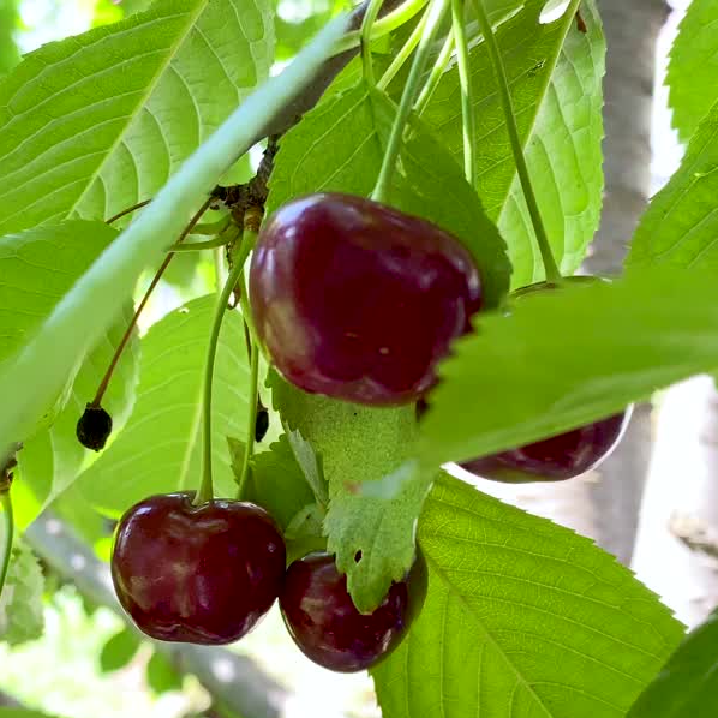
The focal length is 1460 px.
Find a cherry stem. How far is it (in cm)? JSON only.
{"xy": [210, 360], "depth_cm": 21.2}
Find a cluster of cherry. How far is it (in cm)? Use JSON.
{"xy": [333, 346], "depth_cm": 15.6}
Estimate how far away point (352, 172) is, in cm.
18.1
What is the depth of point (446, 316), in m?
0.156
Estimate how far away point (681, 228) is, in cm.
23.4
